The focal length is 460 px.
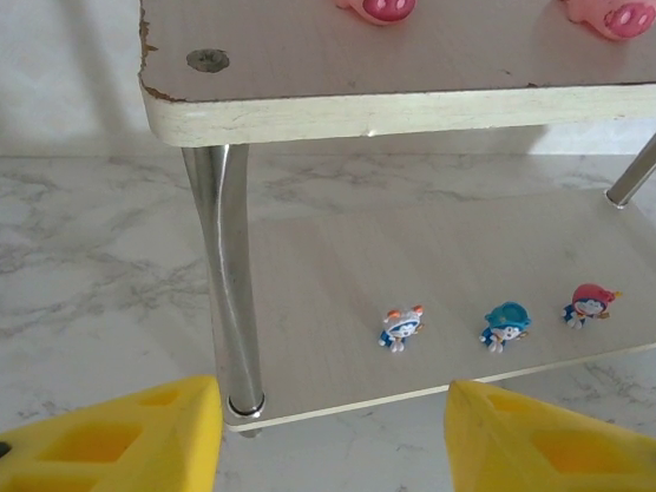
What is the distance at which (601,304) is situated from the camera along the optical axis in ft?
1.327

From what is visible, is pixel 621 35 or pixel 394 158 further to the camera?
pixel 394 158

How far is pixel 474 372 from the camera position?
393 mm

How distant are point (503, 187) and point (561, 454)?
0.617m

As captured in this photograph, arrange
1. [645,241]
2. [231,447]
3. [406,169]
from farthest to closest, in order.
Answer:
[406,169] → [645,241] → [231,447]

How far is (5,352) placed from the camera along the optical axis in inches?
16.73

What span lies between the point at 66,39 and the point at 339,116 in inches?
18.20

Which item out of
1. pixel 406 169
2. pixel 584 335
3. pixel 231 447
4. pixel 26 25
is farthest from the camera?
pixel 406 169

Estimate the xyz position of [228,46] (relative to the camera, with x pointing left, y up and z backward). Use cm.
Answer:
(3.0, 6.0, -14.0)

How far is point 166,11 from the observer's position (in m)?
0.149

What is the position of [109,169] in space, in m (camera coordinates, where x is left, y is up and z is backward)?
(0.274, 0.096, -0.581)

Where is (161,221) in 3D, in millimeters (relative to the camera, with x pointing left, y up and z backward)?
(194, 29, -539)

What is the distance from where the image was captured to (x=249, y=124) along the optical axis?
132 mm

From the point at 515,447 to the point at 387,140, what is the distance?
599mm

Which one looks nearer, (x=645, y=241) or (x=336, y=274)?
(x=336, y=274)

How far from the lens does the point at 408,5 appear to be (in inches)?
6.05

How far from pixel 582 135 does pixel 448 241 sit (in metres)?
0.351

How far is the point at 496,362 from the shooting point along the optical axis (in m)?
0.400

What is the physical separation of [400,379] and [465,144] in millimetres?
402

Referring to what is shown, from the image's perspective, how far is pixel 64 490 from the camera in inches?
2.29

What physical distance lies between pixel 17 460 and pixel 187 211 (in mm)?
512

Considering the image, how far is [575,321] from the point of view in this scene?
1.405ft

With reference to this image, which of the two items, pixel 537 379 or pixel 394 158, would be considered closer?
pixel 537 379
